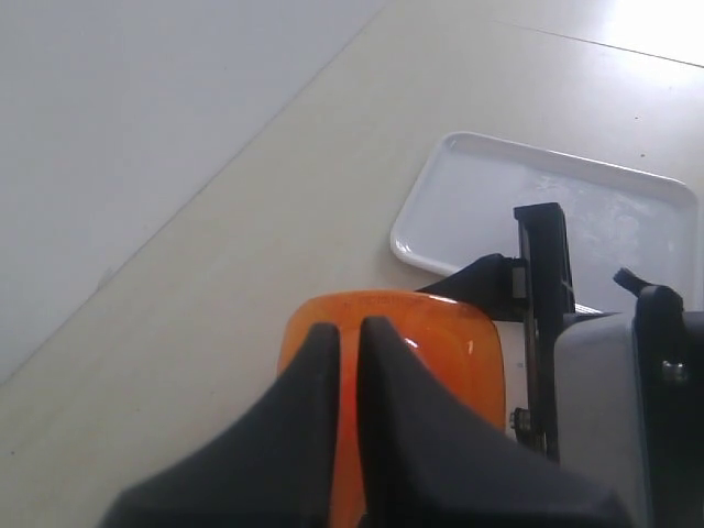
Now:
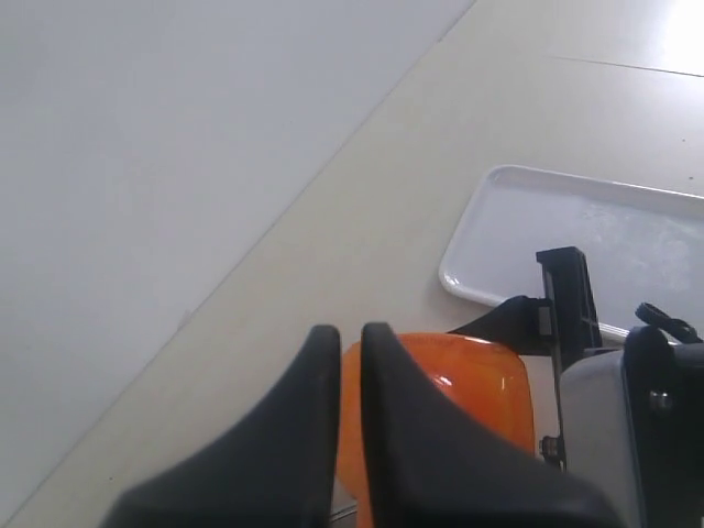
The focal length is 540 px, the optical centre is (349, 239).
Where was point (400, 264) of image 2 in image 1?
[350, 228]
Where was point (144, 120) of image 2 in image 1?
[62, 38]
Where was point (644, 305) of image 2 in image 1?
[623, 270]
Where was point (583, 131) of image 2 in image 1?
[539, 103]
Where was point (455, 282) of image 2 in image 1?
[407, 249]
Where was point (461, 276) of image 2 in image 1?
[413, 243]
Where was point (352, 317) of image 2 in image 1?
[296, 281]
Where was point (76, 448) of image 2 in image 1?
out of view
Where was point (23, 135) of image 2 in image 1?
out of view
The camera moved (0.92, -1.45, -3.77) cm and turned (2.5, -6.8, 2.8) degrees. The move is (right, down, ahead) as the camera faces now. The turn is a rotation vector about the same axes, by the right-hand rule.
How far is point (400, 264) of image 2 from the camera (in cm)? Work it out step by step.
Match in image 1: (350, 228)
Lens distortion: small
Corrected for the turn = (350, 228) rotated by (-2.5, 6.8, -2.8) degrees = (414, 250)
Shift in x = 414 − 400 = 14 px
Pixels from centre = 414 − 349 = 65 px
Depth = (focal length × move right − pixels from centre × move ahead) ÷ shift = (540 × 0.92 − 65 × (-3.77)) ÷ 14 = (496.8 − (-245.05)) ÷ 14 = 741.85 ÷ 14 = 53.0 cm
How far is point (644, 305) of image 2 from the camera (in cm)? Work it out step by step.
Match in image 1: (623, 270)
Lens distortion: small
Corrected for the turn = (623, 270) rotated by (-2.5, 6.8, -2.8) degrees = (712, 281)
Shift in x = 712 − 644 = 68 px
Pixels from centre = 712 − 349 = 363 px
Depth = (focal length × move right − pixels from centre × move ahead) ÷ shift = (540 × 0.92 − 363 × (-3.77)) ÷ 68 = (496.8 − (-1368.51)) ÷ 68 = 1865.31 ÷ 68 = 27.4 cm
